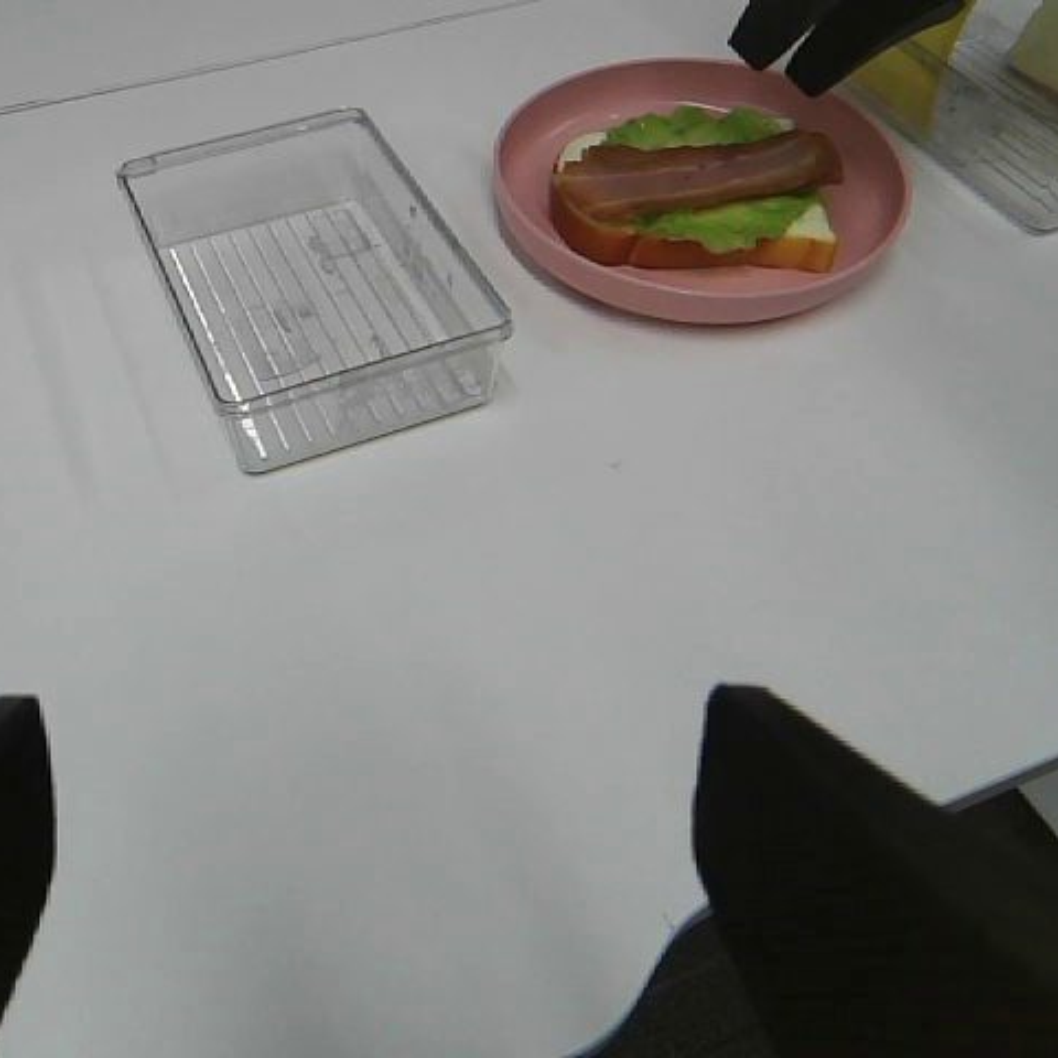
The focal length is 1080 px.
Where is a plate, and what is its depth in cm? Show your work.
Location: (867, 203)
Edge pixels: (494, 191), (909, 191)
Span in the image = 909 - 494 = 415 px
True span ≈ 20.4 cm
Distance from the camera = focal length × true span / span in the image = 1080 × 20.4 / 415 = 53.1 cm
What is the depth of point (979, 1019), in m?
0.07
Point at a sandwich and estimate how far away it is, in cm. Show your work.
Location: (686, 188)
Edge pixels: (552, 185), (818, 189)
Span in the image = √((818 - 552)² + (189 - 185)²) = 266 px
True span ≈ 13.3 cm
Distance from the camera = focal length × true span / span in the image = 1080 × 13.3 / 266 = 54.0 cm
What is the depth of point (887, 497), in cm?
45.8
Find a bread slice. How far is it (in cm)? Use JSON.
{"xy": [807, 243], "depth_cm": 53.2}
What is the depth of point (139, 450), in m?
0.49
